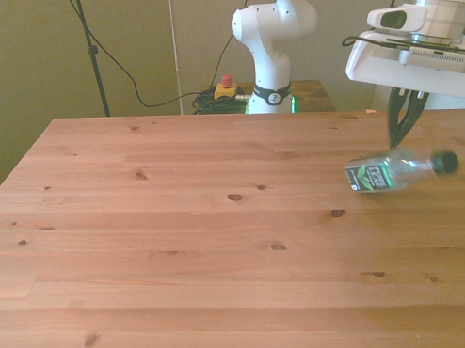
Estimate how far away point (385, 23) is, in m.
0.51
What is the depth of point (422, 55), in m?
0.53
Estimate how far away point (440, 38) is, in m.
0.50
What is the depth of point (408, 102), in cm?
56.4
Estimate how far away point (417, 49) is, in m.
0.53
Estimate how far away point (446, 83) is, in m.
0.53
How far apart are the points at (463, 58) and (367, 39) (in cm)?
13.2
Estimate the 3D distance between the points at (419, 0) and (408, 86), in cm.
11.9
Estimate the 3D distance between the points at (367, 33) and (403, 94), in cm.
11.0
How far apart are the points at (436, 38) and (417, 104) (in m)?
0.10
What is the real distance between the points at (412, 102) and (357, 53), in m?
0.12
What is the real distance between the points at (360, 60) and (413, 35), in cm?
7.6
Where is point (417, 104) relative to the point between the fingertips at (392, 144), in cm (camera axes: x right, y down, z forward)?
1.8, -6.0, -4.0
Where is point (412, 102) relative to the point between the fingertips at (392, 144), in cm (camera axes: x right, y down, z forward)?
1.1, -6.3, -3.9
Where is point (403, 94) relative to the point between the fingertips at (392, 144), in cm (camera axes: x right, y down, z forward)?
-0.3, -7.5, -4.0
